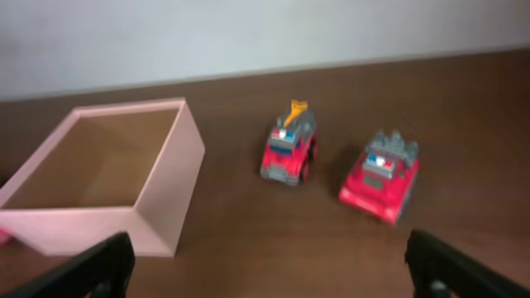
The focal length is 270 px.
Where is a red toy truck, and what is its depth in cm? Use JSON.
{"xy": [378, 186], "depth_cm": 28.1}
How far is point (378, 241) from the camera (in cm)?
29.7
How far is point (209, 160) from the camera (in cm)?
42.7
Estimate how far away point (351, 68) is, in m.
0.568
